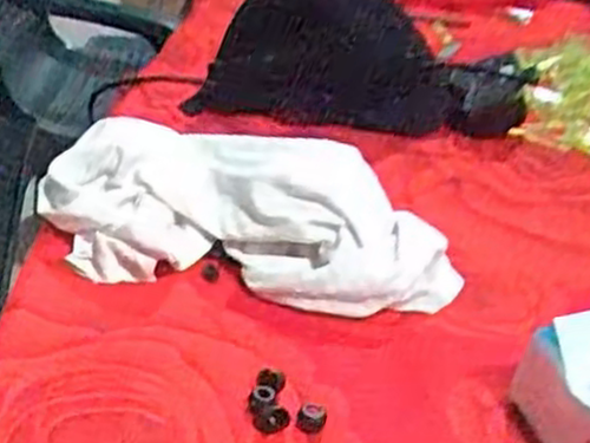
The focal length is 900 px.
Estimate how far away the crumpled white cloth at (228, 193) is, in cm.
56.6
